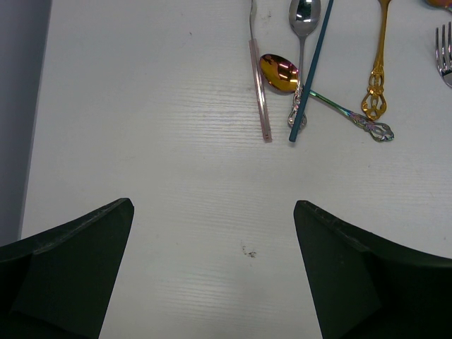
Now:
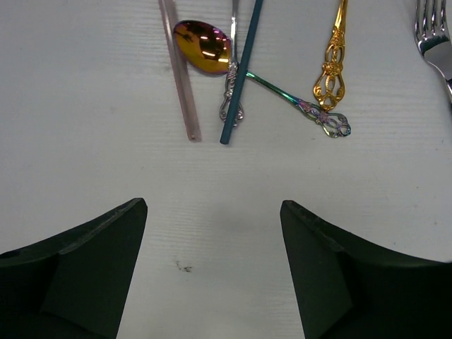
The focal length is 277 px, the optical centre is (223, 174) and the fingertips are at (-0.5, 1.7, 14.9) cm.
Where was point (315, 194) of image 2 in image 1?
[366, 189]
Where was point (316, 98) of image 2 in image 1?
[364, 111]
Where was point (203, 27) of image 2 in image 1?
[279, 58]
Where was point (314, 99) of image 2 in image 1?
[362, 112]
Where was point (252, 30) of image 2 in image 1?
[314, 61]
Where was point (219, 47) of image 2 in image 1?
[291, 71]
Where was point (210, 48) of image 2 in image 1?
[285, 72]
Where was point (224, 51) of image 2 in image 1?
[294, 75]
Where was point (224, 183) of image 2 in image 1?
[289, 176]
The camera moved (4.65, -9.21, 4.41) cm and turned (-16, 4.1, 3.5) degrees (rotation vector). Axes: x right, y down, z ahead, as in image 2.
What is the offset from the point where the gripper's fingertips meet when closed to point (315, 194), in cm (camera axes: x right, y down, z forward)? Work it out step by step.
In image 1: (366, 189)
Lens distortion: small
Without the rotation = (366, 189) rotated by (16, -4.1, -3.5) degrees = (344, 103)
Disparity in y = 103 − 194 = -91 px
Pixels from centre = 103 − 174 = -71 px
Depth = (focal length × move down − pixels from centre × move ahead) / disparity = (277 × (-9.21) − (-71) × 4.41) / (-91) = (-2551.17 − (-313.11)) / (-91) = -2238.06 / (-91) = 24.6 cm
Right of the camera = (x − centre x) × depth / focal length = (315 − 223) × 24.6 / 277 = 8.2 cm
Down from the camera = (y − centre y) × depth / focal length = (194 − 174) × 24.6 / 277 = 1.8 cm
From the fingertips = (right, down, depth) − fingertips = (8.2, 1.8, 24.6) − (-0.5, 1.7, 14.9) = (8.7, 0.1, 9.7) cm
Between the fingers? no
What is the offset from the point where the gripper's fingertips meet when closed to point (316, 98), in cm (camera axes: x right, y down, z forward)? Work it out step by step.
In image 1: (364, 111)
Lens distortion: small
Without the rotation = (364, 111) rotated by (16, -4.1, -3.5) degrees = (347, 17)
Disparity in y = 17 − 98 = -81 px
Pixels from centre = 17 − 174 = -157 px
Depth = (focal length × move down − pixels from centre × move ahead) / disparity = (277 × (-9.21) − (-157) × 4.41) / (-81) = (-2551.17 − (-692.37)) / (-81) = -1858.8 / (-81) = 22.9 cm
Right of the camera = (x − centre x) × depth / focal length = (316 − 223) × 22.9 / 277 = 7.7 cm
Down from the camera = (y − centre y) × depth / focal length = (98 − 174) × 22.9 / 277 = -6.3 cm
From the fingertips = (right, down, depth) − fingertips = (7.7, -6.3, 22.9) − (-0.5, 1.7, 14.9) = (8.2, -8.0, 8.0) cm
Between the fingers? no
